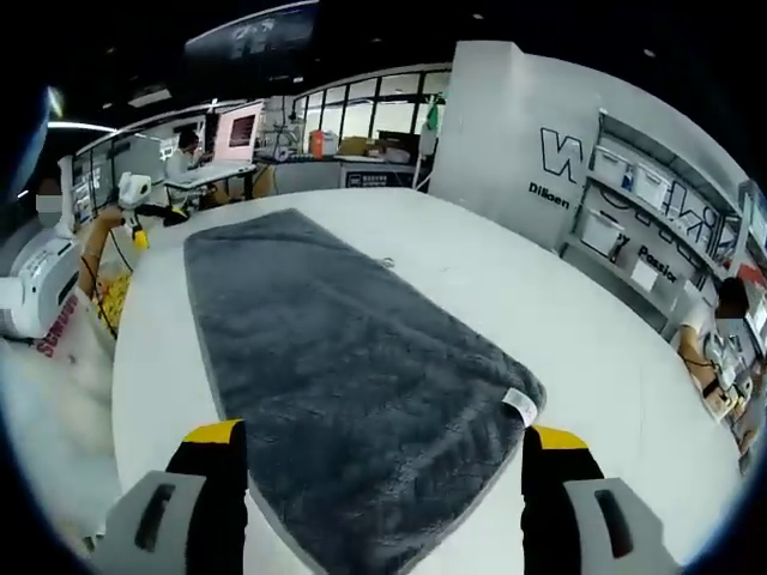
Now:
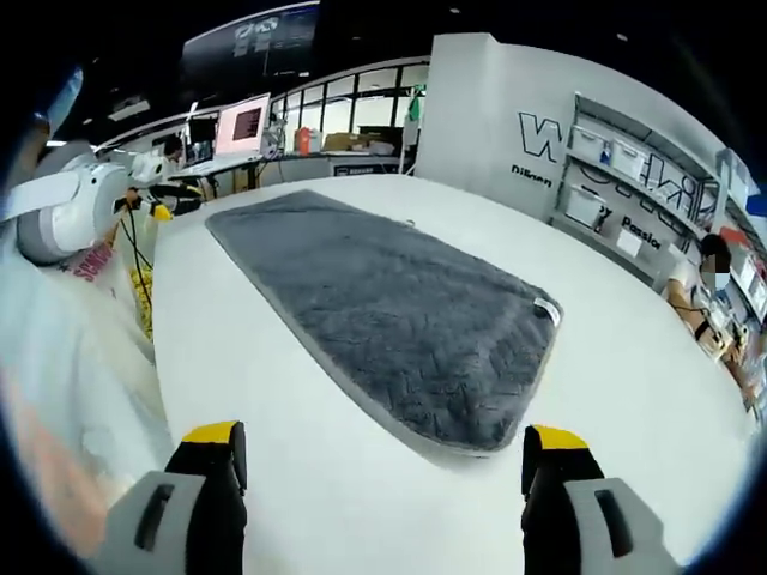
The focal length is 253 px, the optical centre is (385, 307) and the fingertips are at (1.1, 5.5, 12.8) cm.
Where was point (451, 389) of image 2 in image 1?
[349, 518]
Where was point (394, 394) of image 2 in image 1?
[291, 509]
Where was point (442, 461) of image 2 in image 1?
out of view
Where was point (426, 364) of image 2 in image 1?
[332, 484]
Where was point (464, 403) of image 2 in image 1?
[358, 536]
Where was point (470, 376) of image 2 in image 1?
[375, 508]
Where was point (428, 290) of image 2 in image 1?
[375, 373]
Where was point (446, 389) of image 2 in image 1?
[344, 517]
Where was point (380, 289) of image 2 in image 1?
[318, 368]
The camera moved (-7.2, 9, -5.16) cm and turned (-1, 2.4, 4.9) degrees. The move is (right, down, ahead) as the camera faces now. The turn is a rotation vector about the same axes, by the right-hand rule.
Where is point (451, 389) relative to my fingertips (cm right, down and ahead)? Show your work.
Match in image 1: (349, 518)
Lens distortion: too large to triangulate
Depth ~ 19.2 cm
Right of the camera ~ 5.3 cm
Down from the camera ~ 6.6 cm
From the fingertips = (right, down, depth) - fingertips = (5.3, 6.6, 19.2) - (1.1, 5.5, 12.8) = (4.2, 1.1, 6.4) cm
Would the fingertips close on that exact spot? no
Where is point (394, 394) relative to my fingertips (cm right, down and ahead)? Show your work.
Match in image 1: (291, 509)
Lens distortion: too large to triangulate
Depth ~ 18.9 cm
Right of the camera ~ 0.7 cm
Down from the camera ~ 6.8 cm
From the fingertips = (right, down, depth) - fingertips = (0.7, 6.8, 18.9) - (1.1, 5.5, 12.8) = (-0.4, 1.3, 6.1) cm
Would the fingertips close on that exact spot? no
